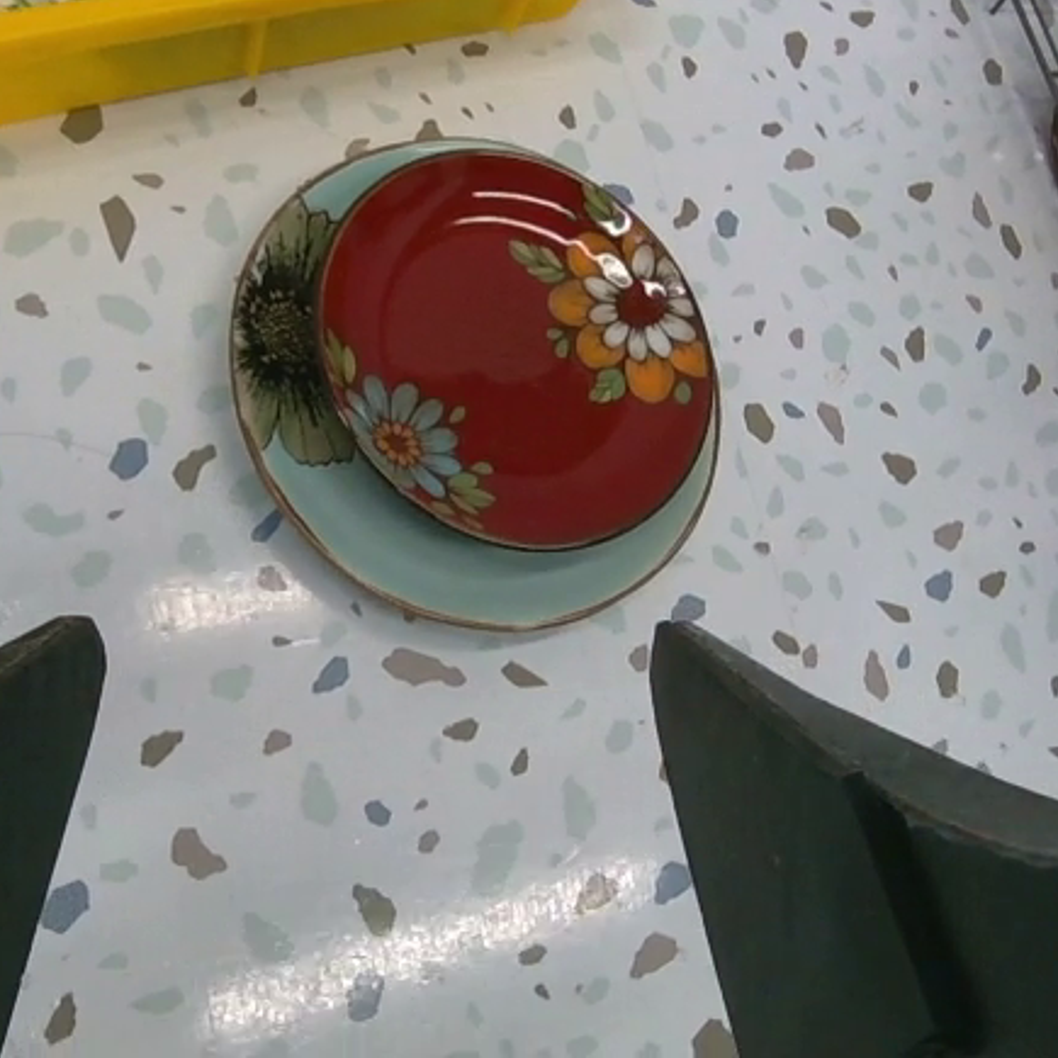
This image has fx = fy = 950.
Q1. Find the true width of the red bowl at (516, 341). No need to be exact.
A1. ~16 cm

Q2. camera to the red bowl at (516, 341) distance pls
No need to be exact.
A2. ~36 cm

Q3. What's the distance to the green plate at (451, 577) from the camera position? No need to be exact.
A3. ~33 cm

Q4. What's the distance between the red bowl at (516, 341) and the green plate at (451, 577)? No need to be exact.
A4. ~9 cm

